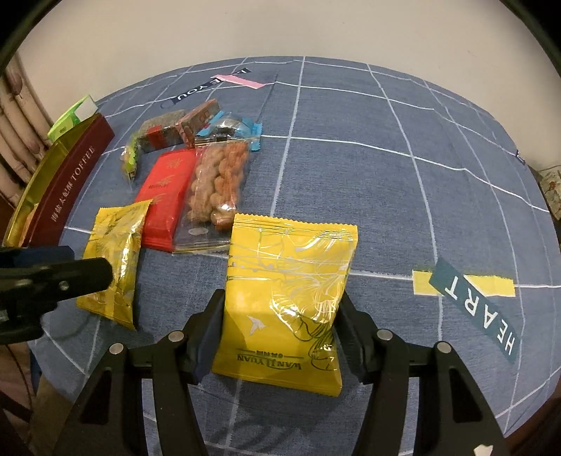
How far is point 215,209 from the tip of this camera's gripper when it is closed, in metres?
0.072

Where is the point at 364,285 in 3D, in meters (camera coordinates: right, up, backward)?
(0.054, -0.030, -0.128)

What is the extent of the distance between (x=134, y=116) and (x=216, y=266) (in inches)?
12.85

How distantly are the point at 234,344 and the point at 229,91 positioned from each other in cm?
31.1

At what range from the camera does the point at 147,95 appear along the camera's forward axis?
301 millimetres

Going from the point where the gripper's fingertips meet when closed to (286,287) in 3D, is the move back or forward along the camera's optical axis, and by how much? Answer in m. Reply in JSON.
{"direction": "back", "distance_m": 0.023}

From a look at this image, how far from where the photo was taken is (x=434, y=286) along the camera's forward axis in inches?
4.81

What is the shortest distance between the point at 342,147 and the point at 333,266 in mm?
128

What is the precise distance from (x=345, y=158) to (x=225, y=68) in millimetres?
329

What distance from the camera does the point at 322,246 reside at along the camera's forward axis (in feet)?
0.387

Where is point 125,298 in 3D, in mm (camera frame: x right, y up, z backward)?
(-107, -42, -118)

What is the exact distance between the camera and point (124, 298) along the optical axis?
0.117 meters

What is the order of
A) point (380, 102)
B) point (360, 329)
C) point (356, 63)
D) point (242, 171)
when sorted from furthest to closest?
point (356, 63) > point (380, 102) > point (242, 171) > point (360, 329)

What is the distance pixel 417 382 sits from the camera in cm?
9.5

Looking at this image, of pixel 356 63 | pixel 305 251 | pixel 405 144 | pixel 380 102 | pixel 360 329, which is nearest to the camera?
pixel 360 329

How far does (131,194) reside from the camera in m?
0.178

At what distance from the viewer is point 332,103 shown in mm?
224

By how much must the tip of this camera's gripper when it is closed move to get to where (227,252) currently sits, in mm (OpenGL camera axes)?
(-36, 27, -14)

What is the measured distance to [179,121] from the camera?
0.166m

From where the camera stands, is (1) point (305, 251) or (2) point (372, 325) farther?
(1) point (305, 251)

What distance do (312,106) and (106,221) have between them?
24.9 cm

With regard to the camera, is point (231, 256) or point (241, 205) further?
point (241, 205)

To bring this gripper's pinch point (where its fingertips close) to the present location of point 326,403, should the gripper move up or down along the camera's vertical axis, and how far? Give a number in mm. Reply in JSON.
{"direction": "down", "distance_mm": 59}

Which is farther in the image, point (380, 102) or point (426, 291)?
point (380, 102)

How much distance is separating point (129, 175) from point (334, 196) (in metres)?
0.198

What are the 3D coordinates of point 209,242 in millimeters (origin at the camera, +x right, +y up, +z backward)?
(-48, -3, -142)

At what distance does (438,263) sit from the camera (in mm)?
130
